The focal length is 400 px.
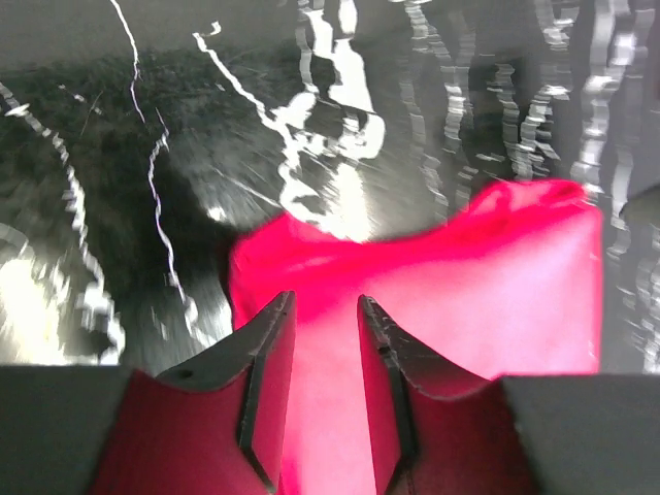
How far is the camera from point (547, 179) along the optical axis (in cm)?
26.1

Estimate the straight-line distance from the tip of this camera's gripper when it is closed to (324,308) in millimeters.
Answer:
25

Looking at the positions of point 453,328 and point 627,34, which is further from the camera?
point 627,34

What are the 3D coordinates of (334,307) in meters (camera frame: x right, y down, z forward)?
(0.001, 0.025, 0.175)

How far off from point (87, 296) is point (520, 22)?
256 millimetres

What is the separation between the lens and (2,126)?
12.8cm

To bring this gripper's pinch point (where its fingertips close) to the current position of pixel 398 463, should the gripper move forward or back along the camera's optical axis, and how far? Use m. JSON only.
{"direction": "back", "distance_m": 0.084}

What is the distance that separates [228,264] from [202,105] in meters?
0.065

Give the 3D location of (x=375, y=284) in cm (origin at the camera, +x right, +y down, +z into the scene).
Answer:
(2.0, 1.5, 18.5)

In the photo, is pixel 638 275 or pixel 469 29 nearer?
pixel 469 29

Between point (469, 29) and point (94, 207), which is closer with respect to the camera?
point (94, 207)

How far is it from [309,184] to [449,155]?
84 millimetres

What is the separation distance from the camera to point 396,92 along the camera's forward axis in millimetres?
194

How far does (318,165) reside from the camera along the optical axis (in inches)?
7.20

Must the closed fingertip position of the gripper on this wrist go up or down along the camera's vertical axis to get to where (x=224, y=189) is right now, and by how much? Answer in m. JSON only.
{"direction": "up", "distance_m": 0.045}

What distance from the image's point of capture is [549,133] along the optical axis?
253mm

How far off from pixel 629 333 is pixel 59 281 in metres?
0.433

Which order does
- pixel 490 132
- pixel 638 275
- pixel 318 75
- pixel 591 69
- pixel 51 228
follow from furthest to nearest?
pixel 638 275 → pixel 591 69 → pixel 490 132 → pixel 318 75 → pixel 51 228

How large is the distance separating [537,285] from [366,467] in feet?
0.458

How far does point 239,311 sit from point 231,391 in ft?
0.357

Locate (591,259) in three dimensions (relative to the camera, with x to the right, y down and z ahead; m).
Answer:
(0.165, 0.005, 0.254)

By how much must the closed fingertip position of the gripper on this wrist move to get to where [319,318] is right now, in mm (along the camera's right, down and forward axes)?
(-3, 9, 23)

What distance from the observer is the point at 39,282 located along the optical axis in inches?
5.58

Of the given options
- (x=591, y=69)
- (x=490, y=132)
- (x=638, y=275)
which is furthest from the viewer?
(x=638, y=275)

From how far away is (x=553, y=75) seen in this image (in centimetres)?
24.4

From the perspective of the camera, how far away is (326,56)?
6.86 inches

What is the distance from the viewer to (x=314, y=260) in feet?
0.584
